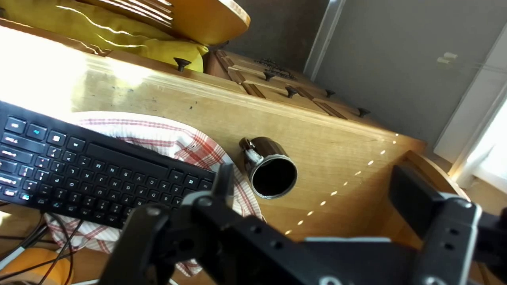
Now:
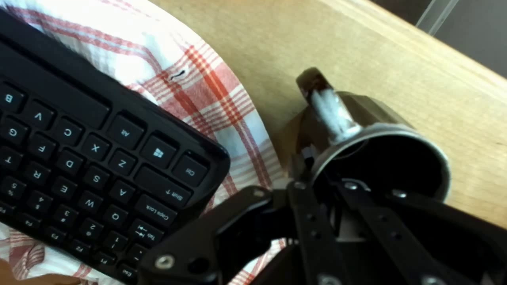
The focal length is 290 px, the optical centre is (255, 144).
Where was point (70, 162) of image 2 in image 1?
[154, 194]
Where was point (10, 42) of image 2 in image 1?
[123, 152]
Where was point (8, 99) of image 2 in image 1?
[126, 174]
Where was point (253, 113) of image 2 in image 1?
[225, 155]
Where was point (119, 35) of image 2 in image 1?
[168, 140]
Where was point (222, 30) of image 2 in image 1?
[205, 124]
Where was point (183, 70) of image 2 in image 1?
[194, 145]
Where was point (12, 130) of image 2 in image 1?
[127, 187]
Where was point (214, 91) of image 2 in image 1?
[207, 150]
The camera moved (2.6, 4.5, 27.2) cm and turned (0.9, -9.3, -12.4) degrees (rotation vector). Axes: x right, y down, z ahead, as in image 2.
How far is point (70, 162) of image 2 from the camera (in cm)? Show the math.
Match in image 1: (154, 194)
Lens distortion: small
With the camera's turn undone = (154, 194) rotated by (-0.9, 9.3, 12.4) degrees = (196, 179)
Disparity in x = 196 - 70 = 126 px
Pixels from centre = 196 - 255 = -59 px
Depth = (focal length × move right - pixels from centre × move ahead) / disparity = (290 × 2.6 - (-59) × 27.2) / 126 = (754 - (-1604.8)) / 126 = 2358.8 / 126 = 18.7 cm
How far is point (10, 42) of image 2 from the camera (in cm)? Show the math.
Match in image 1: (123, 152)
Lens distortion: small
With the camera's turn undone = (123, 152) rotated by (-0.9, 9.3, 12.4) degrees = (177, 134)
Disparity in x = 177 - 10 = 167 px
Pixels from centre = 177 - 255 = -78 px
Depth = (focal length × move right - pixels from centre × move ahead) / disparity = (290 × 2.6 - (-78) × 27.2) / 167 = (754 - (-2121.6)) / 167 = 2875.6 / 167 = 17.2 cm
